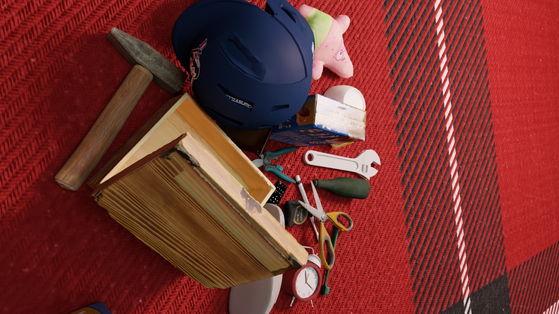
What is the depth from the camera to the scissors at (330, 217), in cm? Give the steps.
Edge pixels: (311, 181), (328, 270)
True size across the view ≈ 22.3 cm
Size in pixels = sqrt((328 - 311)^2 + (270 - 181)^2) = 91 px
Focal length ≈ 400 px
Distance = focal length * true size / size in pixels = 400 * 22.3 / 91 = 98.0 cm
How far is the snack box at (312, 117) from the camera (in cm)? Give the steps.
Edge pixels: (270, 135), (365, 127)
True size across the view ≈ 21.1 cm
Size in pixels = sqrt((365 - 270)^2 + (135 - 127)^2) = 95 px
Distance = focal length * true size / size in pixels = 400 * 21.1 / 95 = 88.8 cm
